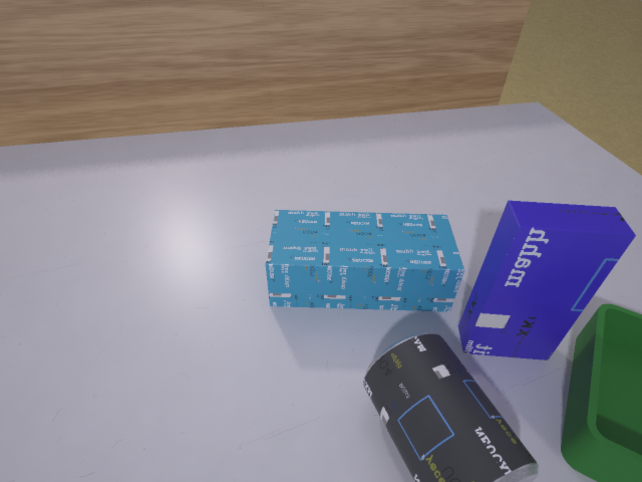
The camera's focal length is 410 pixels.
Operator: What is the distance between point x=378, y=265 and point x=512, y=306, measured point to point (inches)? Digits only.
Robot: 4.5
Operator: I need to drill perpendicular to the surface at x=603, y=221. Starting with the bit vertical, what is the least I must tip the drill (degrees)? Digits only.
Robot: 0
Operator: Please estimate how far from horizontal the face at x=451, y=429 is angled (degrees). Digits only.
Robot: 20
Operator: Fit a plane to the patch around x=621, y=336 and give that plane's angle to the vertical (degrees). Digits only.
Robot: 0
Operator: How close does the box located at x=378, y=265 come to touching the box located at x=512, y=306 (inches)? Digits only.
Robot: 0.7
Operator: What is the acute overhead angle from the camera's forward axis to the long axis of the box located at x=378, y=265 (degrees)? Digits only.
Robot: 89
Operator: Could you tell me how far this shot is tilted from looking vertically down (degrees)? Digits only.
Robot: 48
